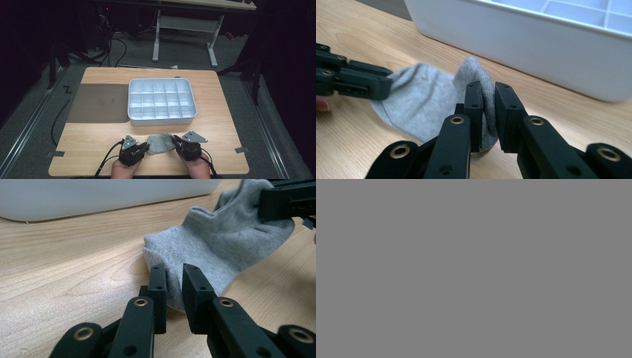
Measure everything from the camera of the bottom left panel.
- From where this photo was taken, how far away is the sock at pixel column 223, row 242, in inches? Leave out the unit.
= 5.7
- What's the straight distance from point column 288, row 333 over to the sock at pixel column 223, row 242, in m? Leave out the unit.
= 0.102
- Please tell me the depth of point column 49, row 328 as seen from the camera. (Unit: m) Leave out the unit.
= 0.089
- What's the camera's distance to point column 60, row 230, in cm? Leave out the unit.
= 13.0
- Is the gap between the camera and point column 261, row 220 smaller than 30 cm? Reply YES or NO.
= YES
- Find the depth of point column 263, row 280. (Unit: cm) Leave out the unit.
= 18.0
